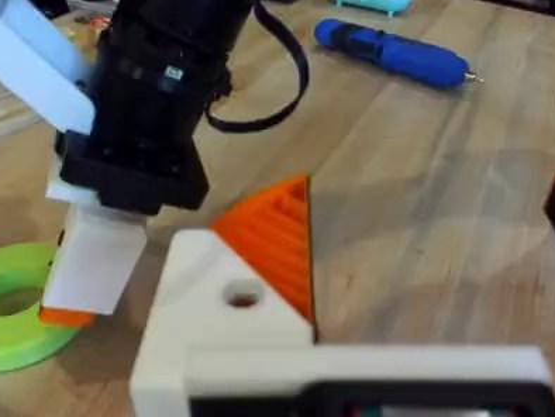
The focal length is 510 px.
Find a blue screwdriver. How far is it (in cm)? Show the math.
Position in the image: (430, 64)
Endpoints: (316, 27), (479, 81)
Apparent size = √((479 − 316)² + (81 − 27)²) = 172 px
Physical size ≈ 22.1 cm
Depth = focal length × physical size ÷ apparent size = 510 × 22.1 ÷ 172 = 65.5 cm
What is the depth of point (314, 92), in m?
0.59
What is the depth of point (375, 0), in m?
0.79
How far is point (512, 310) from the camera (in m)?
0.36
